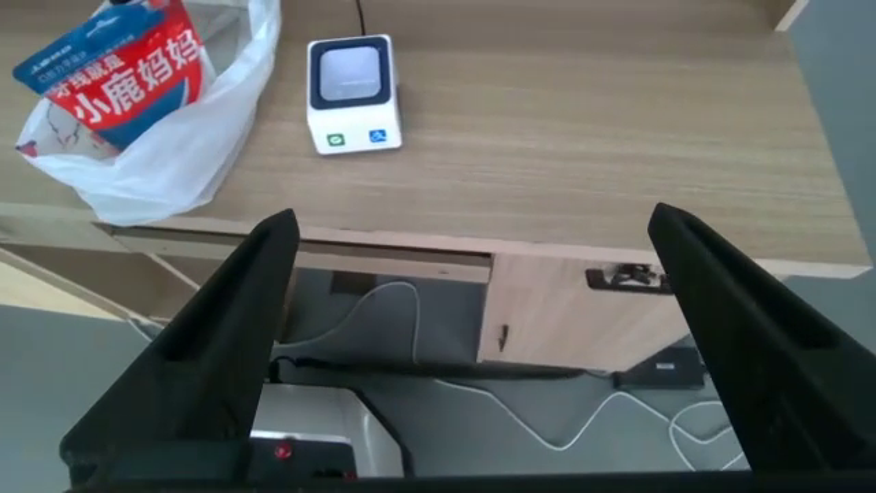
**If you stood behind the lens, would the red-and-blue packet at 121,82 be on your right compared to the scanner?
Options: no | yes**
no

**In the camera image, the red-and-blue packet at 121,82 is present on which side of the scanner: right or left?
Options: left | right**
left

